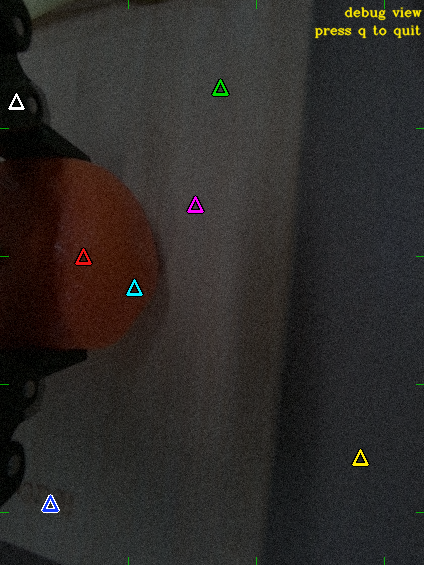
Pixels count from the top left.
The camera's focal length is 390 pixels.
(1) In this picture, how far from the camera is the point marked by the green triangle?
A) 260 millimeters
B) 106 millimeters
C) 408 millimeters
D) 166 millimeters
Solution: D)
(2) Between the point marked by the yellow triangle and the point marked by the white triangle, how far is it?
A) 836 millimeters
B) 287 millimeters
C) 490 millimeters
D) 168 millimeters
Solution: D)
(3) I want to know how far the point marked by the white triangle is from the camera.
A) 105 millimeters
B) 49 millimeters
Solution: A)
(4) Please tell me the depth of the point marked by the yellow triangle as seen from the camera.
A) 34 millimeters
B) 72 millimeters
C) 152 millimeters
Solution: C)
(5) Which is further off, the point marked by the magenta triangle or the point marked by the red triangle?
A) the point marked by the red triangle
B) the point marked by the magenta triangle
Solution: B)
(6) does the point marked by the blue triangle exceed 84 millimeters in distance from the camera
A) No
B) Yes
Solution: B)
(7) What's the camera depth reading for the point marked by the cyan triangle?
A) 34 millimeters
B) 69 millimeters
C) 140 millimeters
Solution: C)
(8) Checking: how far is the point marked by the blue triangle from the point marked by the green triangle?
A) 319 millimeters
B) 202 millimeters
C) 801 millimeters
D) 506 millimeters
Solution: B)
